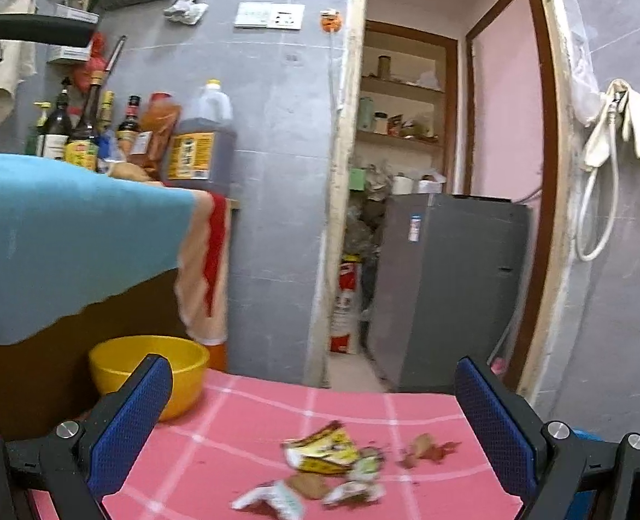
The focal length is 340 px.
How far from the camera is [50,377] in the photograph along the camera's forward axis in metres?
0.208

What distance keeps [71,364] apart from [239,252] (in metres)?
0.545

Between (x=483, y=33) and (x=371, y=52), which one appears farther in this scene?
(x=371, y=52)

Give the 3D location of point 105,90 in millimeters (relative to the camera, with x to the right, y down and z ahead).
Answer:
(-587, -469, 697)

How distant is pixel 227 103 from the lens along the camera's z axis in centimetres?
59.8

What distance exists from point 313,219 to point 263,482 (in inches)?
23.74

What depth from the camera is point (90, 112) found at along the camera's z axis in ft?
1.750

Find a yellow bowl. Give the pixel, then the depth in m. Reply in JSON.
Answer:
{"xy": [186, 377], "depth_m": 0.295}

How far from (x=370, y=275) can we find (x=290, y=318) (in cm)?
103.8

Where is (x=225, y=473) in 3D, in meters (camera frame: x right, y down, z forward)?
(-0.084, 0.193, 0.250)

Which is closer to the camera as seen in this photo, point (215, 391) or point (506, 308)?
point (215, 391)

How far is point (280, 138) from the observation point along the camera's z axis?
743mm

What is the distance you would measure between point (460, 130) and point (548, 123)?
3.609 ft

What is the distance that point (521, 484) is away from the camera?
0.181 ft

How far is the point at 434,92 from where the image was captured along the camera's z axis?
191.8 centimetres

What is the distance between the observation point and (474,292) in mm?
1208

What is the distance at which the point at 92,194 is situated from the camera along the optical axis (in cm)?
20.2
